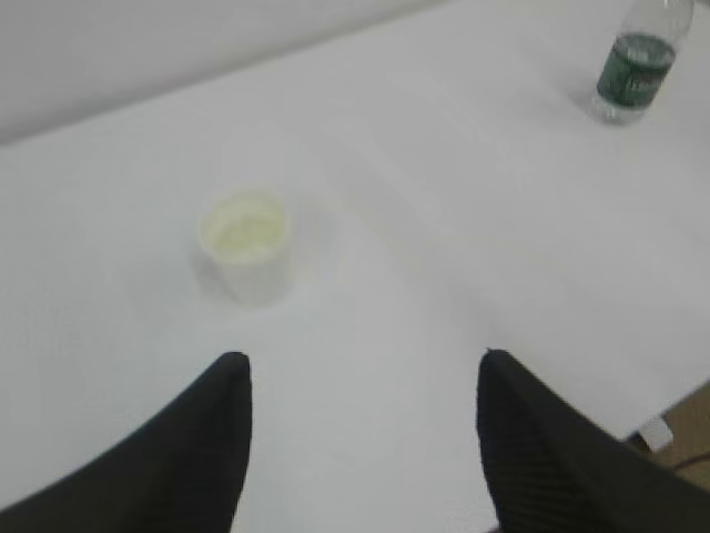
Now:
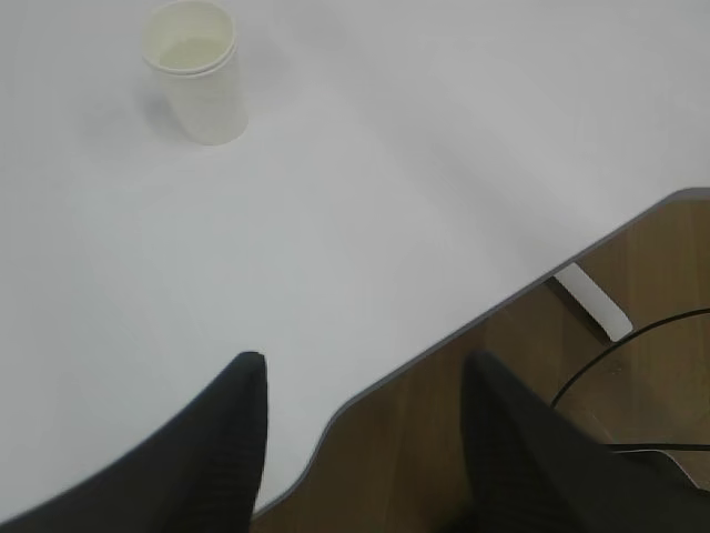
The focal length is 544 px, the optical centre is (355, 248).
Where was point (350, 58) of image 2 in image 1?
[392, 222]
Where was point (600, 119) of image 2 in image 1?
[644, 294]
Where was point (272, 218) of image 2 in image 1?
[315, 399]
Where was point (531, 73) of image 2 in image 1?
[571, 241]
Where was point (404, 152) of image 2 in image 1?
[446, 327]
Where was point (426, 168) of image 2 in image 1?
[469, 345]
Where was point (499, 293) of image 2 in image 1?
hidden
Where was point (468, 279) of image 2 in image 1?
hidden
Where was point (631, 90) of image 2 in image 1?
[674, 262]
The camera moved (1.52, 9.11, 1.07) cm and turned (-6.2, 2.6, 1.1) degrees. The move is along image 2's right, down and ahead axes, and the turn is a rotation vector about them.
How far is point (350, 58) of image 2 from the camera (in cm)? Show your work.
In image 1: (392, 222)
Lens distortion: small
With the camera's turn undone = (392, 222) rotated by (6.2, -2.6, -1.1) degrees = (366, 162)
Disparity in y = 162 - 58 = 104 px
Pixels from centre = 162 - 248 = -86 px
Depth = (focal length * move down - pixels from centre * move ahead) / disparity = (544 * 9.11 - (-86) * 1.07) / 104 = (4955.84 - (-92.02)) / 104 = 5047.86 / 104 = 48.5 cm
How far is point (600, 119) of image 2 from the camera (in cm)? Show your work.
In image 1: (644, 294)
Lens distortion: small
With the camera's turn undone = (644, 294) rotated by (6.2, -2.6, -1.1) degrees = (613, 229)
Disparity in y = 229 - 119 = 110 px
Pixels from centre = 229 - 248 = -19 px
Depth = (focal length * move down - pixels from centre * move ahead) / disparity = (544 * 9.11 - (-19) * 1.07) / 110 = (4955.84 - (-20.33)) / 110 = 4976.17 / 110 = 45.2 cm
